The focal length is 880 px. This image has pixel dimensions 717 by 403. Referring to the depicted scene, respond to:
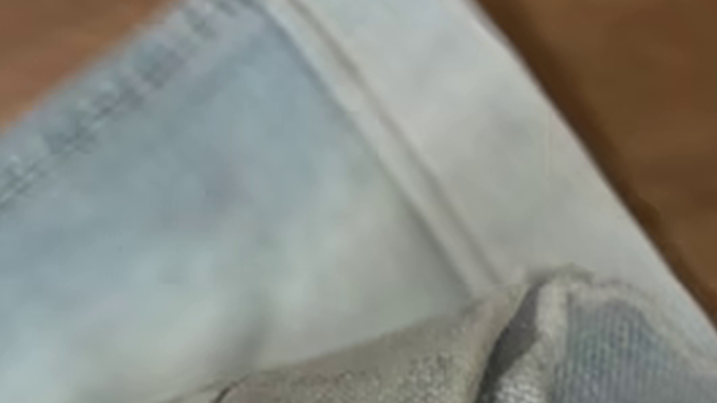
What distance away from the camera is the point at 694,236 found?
0.165 meters

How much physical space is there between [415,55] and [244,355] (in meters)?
0.076

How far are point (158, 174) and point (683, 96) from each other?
0.119 meters

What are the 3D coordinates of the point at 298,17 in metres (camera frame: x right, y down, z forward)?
(-0.014, -0.042, 0.206)

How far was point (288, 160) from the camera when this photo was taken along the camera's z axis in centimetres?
20.0

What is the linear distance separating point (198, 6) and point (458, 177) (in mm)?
82

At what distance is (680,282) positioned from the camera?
0.164m

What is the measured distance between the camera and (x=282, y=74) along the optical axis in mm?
205

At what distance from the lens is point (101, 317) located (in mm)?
210

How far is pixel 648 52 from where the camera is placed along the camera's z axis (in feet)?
0.584

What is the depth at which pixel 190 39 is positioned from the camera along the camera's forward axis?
21.7cm

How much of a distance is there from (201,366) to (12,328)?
56 millimetres

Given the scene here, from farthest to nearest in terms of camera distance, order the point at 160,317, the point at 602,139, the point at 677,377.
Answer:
the point at 160,317
the point at 602,139
the point at 677,377

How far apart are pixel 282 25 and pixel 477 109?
5.3cm

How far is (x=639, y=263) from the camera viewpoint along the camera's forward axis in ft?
0.547

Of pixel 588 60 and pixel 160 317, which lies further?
pixel 160 317

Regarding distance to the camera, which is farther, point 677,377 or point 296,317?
point 296,317

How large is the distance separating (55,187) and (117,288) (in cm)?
3.3

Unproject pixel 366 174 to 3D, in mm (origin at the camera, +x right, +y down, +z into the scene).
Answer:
(2, -6, 193)

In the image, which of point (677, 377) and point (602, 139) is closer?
point (677, 377)

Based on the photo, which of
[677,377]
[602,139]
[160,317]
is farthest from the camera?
[160,317]

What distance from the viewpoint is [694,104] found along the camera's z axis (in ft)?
0.563

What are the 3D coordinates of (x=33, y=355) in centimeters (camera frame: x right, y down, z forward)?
(-8.0, 3.8, 21.5)
